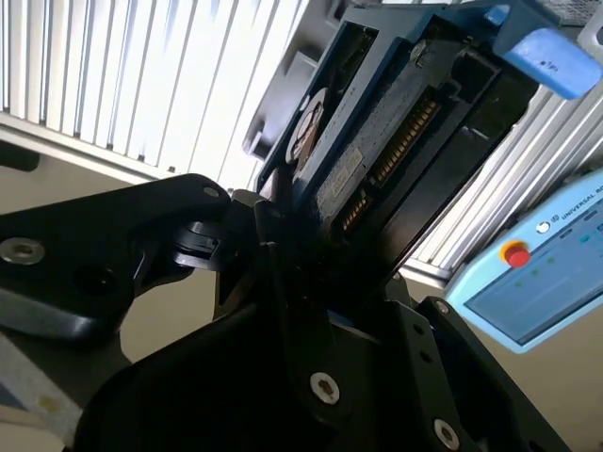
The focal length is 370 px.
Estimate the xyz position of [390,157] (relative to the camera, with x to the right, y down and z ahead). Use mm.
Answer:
(25, -18, 101)

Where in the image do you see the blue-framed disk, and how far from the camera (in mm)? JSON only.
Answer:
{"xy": [377, 155], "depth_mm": 104}

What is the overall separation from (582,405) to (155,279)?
277.8cm

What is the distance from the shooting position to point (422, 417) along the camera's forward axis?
70 mm

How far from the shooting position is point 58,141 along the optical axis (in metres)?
0.472

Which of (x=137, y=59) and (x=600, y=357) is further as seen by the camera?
(x=600, y=357)

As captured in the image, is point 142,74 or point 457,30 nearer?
point 457,30

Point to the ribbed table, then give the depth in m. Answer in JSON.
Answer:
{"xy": [142, 85], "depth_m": 0.434}

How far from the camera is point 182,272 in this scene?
0.341ft

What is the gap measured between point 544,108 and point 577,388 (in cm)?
223.4

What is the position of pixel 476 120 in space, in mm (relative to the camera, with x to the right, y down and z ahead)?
(42, -25, 88)

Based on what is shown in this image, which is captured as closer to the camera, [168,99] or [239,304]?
[239,304]

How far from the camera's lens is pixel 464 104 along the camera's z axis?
0.088 m

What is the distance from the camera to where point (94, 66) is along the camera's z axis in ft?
1.390

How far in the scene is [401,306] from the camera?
10.3cm

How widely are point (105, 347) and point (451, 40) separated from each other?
0.348ft

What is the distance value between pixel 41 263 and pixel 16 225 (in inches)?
0.44

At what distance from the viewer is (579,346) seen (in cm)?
182.0

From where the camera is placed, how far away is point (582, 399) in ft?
6.775
